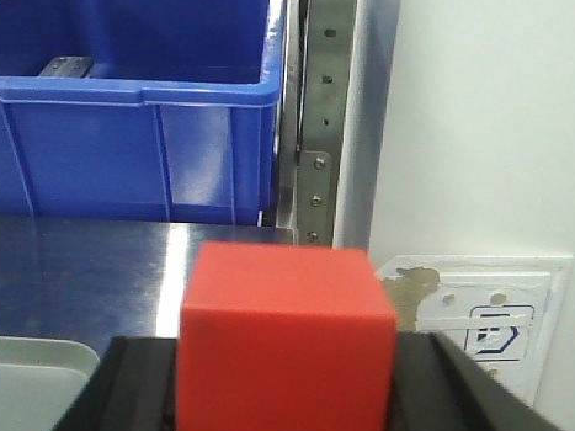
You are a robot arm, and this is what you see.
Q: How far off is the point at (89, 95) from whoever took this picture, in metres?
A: 0.497
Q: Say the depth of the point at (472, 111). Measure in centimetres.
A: 73.2
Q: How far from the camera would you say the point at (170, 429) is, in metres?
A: 0.097
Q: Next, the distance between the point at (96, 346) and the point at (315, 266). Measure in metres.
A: 0.352
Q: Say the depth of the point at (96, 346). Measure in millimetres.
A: 424
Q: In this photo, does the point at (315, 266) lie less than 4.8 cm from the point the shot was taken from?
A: No
